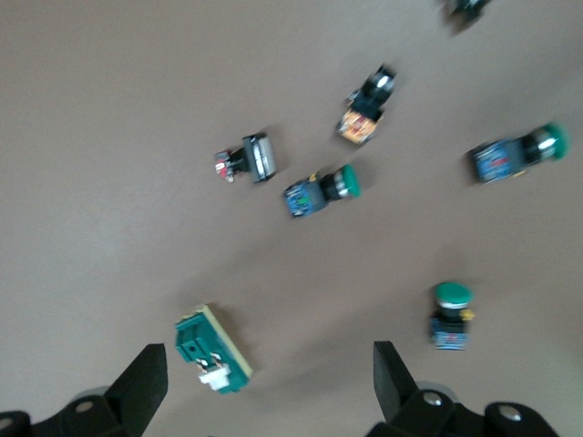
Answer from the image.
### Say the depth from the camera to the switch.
roughly 44.5 centimetres

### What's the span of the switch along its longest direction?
roughly 12.3 centimetres

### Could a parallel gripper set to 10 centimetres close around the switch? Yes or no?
yes

